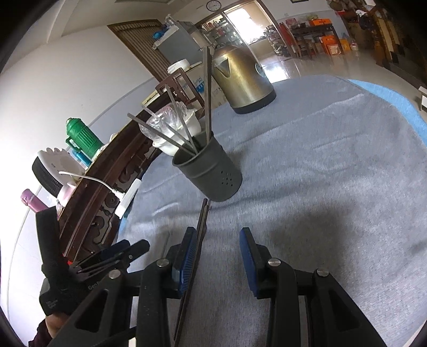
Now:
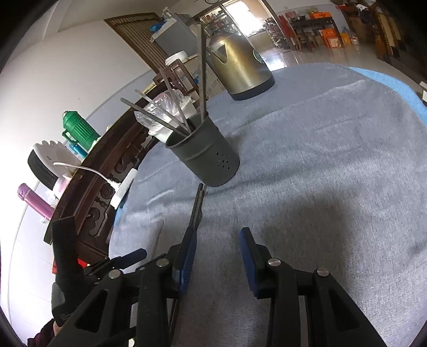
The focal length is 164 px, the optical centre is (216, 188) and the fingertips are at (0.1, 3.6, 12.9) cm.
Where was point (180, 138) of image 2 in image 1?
[186, 157]
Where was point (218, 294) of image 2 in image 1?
[222, 301]
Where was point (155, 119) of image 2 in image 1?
[161, 136]
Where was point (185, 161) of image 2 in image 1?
[190, 179]
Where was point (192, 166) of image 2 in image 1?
[197, 183]
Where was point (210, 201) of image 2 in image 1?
[214, 216]
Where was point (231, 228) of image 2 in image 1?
[234, 242]
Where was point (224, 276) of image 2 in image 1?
[227, 285]
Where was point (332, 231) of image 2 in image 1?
[325, 246]
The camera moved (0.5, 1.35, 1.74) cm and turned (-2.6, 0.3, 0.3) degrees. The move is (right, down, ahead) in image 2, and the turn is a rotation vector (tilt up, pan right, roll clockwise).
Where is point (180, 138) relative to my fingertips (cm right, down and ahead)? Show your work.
Match in image 1: (186, 157)
Lens distortion: too large to triangulate
Depth by eye ≈ 25.9 cm
Right of the camera ≈ -6.0 cm
Down from the camera ≈ -8.2 cm
From the fingertips = (right, down, depth) - fingertips = (-6.0, -8.2, 25.9) - (0.1, 3.6, 12.9) = (-6.1, -11.8, 13.0) cm
Would closing now pinch that exact spot? no
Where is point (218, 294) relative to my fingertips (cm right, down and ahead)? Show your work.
Match in image 1: (222, 301)
Lens distortion: too large to triangulate
Depth by eye ≈ 15.9 cm
Right of the camera ≈ 0.3 cm
Down from the camera ≈ 12.1 cm
From the fingertips = (right, down, depth) - fingertips = (0.3, 12.1, 15.9) - (0.1, 3.6, 12.9) = (0.2, 8.5, 3.0) cm
Would closing now pinch that exact spot? no
